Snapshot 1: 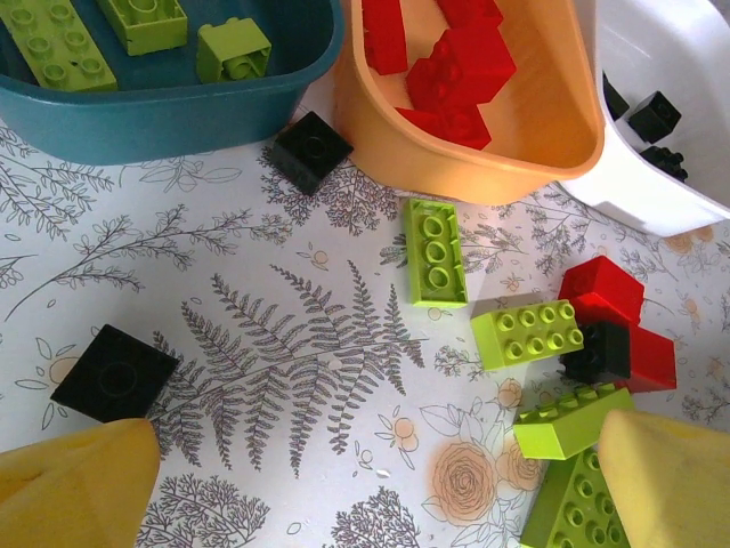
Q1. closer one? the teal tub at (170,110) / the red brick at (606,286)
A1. the teal tub

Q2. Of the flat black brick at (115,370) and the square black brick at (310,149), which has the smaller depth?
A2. the flat black brick

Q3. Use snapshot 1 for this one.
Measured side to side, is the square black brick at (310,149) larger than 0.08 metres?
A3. no

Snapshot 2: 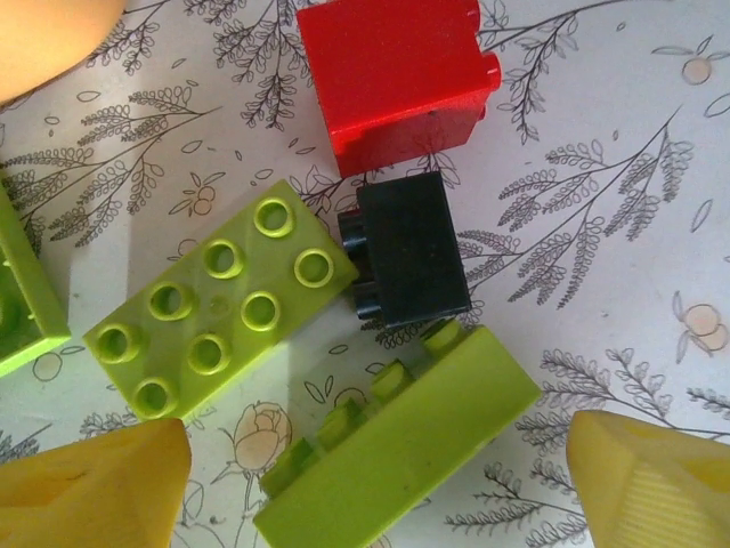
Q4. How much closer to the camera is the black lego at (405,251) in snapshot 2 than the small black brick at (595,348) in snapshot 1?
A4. 0.168 metres

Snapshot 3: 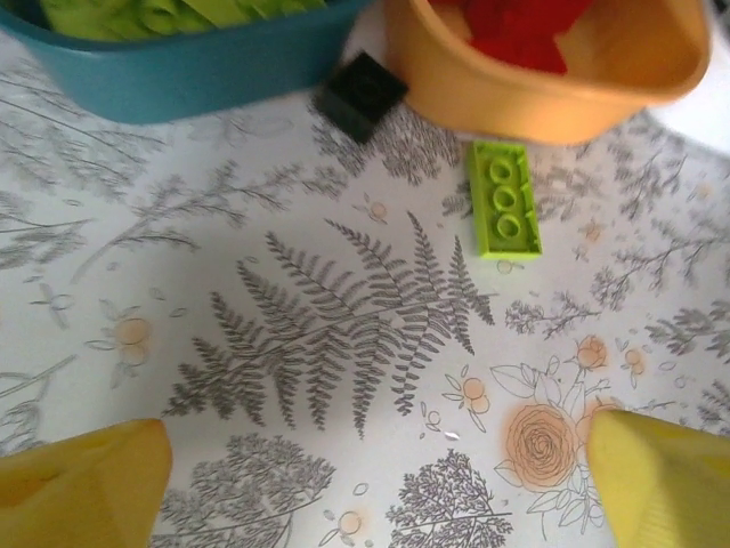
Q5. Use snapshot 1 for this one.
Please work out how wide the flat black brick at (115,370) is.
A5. ~0.032 metres

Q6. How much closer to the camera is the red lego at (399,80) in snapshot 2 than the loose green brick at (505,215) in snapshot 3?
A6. 0.130 metres

